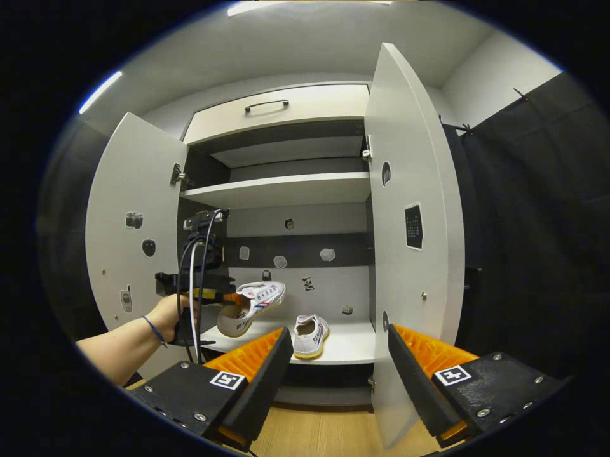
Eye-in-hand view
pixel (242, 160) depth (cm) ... 69.1
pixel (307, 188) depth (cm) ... 50.2
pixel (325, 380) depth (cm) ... 46.8
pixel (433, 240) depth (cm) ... 12.9
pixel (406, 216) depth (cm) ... 19.0
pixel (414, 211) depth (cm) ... 16.5
